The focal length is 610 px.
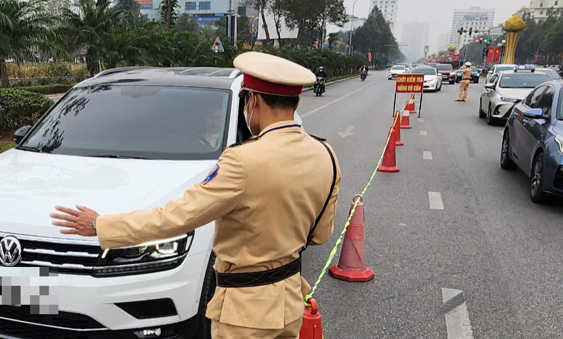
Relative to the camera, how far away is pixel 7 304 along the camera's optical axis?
2.84m

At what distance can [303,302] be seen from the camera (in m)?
2.33

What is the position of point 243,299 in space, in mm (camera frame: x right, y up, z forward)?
(-142, -465, 2143)

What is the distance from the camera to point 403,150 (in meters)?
12.6

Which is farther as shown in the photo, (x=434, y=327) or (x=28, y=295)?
(x=434, y=327)

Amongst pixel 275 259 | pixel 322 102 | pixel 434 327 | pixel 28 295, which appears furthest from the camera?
pixel 322 102

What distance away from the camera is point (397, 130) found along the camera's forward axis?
35.9ft

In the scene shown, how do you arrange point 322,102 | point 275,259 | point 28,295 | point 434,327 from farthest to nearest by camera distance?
point 322,102
point 434,327
point 28,295
point 275,259

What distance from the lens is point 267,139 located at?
210cm

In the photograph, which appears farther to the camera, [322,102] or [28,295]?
[322,102]

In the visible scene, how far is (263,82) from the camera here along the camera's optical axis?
213 centimetres

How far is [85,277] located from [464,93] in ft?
98.2

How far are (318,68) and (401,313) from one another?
135 ft

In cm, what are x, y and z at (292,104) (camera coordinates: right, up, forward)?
(3, 22, 219)

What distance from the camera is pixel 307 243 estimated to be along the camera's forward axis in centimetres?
235

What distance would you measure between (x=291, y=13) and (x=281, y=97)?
48441 millimetres

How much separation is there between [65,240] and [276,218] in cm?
129

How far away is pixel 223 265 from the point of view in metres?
2.18

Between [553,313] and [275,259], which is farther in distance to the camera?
[553,313]

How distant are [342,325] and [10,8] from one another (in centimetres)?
1143

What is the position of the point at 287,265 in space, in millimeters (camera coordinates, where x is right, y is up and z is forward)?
(14, -348, 2199)

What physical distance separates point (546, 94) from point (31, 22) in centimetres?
1023

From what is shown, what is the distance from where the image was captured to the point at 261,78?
6.89 ft
